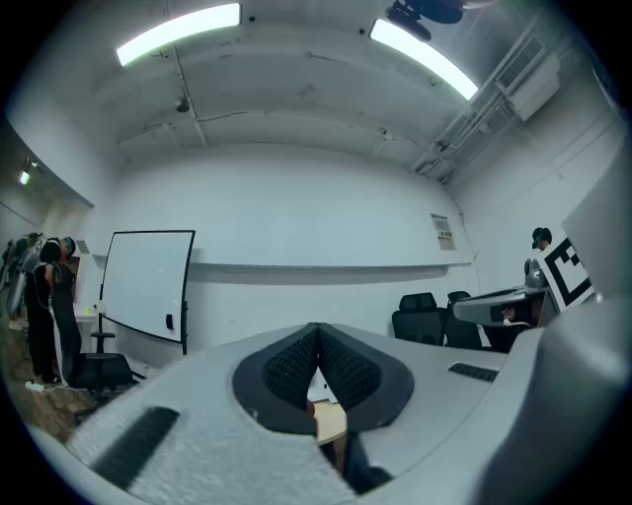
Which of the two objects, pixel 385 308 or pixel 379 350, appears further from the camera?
pixel 385 308

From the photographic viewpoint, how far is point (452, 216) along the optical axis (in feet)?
6.490

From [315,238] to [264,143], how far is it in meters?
1.460

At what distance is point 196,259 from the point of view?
1088 mm

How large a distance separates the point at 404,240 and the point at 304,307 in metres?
1.304

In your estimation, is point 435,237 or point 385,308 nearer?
point 385,308

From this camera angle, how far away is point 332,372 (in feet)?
0.274

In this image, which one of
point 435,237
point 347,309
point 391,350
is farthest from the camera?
point 435,237

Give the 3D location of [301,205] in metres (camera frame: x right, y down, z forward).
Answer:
(-0.145, -0.450, 1.429)

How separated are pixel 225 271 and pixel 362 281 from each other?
132.4cm

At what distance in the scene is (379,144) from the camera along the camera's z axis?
5.182ft

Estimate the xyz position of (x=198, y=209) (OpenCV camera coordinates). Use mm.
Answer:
(-1151, -409, 1213)

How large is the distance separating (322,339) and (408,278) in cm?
181.7

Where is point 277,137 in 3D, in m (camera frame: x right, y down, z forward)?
(-0.478, -1.418, 1.562)

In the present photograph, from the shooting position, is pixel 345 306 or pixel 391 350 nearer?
pixel 391 350

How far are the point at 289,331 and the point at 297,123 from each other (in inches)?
79.82

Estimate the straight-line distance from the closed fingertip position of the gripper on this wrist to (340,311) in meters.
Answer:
1.331

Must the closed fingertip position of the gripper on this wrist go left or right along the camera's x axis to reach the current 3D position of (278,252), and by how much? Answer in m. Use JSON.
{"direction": "left", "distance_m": 0.328}

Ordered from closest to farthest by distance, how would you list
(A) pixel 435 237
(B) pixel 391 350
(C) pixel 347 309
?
(B) pixel 391 350 → (C) pixel 347 309 → (A) pixel 435 237

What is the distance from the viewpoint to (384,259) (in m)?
1.425

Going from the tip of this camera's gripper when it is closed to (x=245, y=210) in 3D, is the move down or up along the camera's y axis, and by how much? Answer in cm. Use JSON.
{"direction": "up", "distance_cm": 43.7}

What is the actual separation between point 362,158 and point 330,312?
203.4cm

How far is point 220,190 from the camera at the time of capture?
1.312m

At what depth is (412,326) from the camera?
1116 millimetres

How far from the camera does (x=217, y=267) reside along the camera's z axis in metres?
1.229

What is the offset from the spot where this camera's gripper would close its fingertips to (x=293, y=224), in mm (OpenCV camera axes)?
(-217, -301, 1242)

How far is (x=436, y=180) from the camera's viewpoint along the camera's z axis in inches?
86.45
